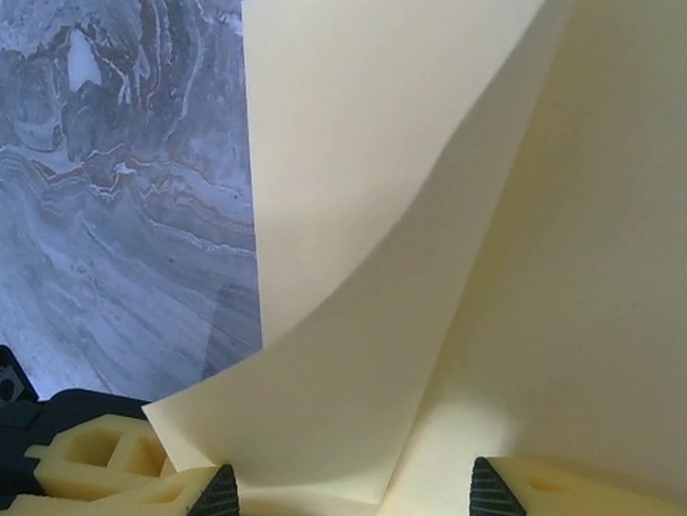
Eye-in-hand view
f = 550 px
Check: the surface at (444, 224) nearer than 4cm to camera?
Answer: nope
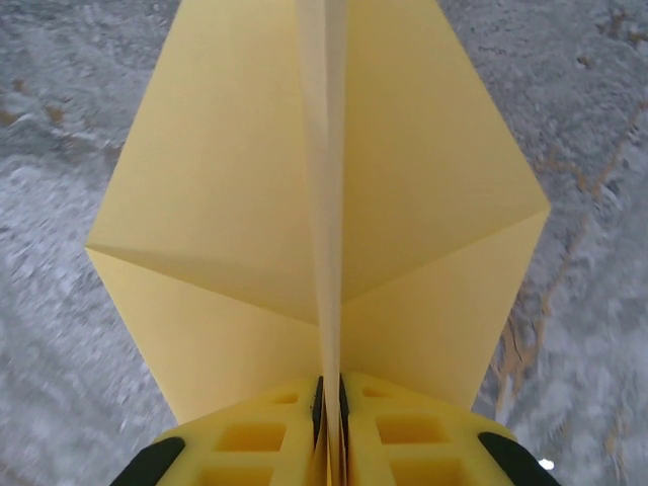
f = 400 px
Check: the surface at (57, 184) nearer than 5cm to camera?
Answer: nope
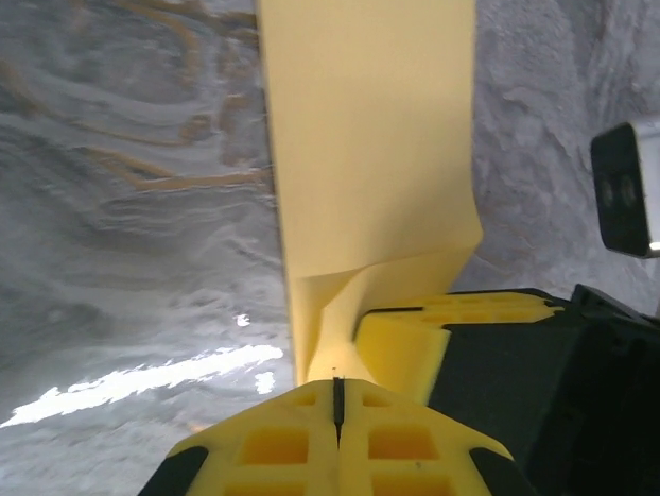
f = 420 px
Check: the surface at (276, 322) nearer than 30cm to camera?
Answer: yep
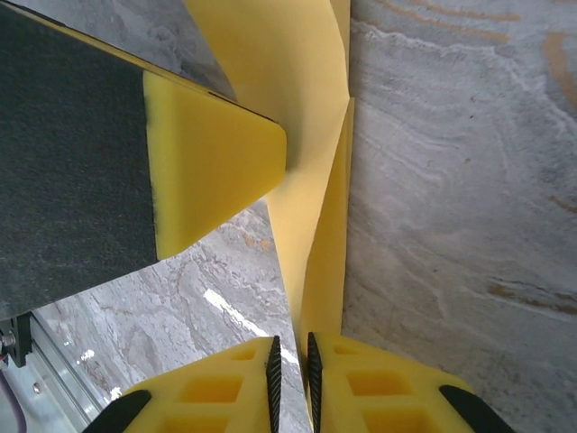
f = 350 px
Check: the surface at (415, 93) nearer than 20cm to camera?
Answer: yep
